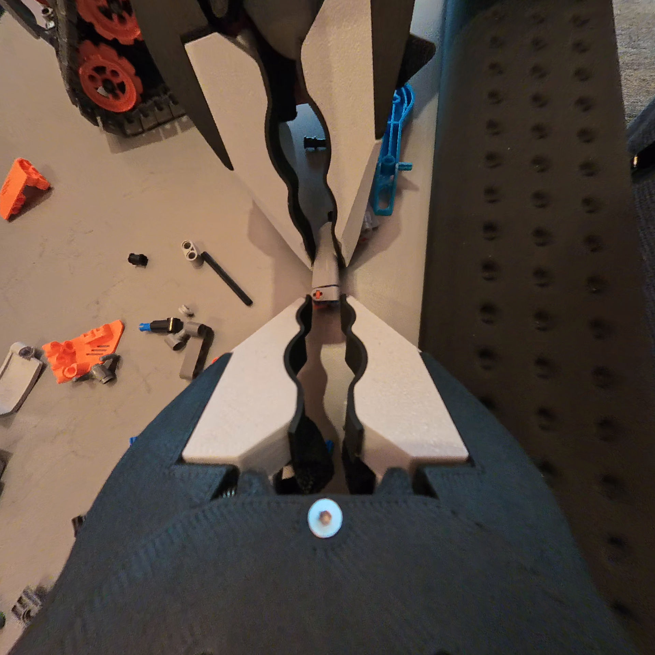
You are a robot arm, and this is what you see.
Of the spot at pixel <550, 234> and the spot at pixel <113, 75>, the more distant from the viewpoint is the spot at pixel <113, 75>.
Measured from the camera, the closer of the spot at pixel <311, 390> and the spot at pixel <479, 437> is the spot at pixel <479, 437>.
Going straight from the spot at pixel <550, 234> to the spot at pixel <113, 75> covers 28.8 cm.
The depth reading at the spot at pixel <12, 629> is 13.5 cm.
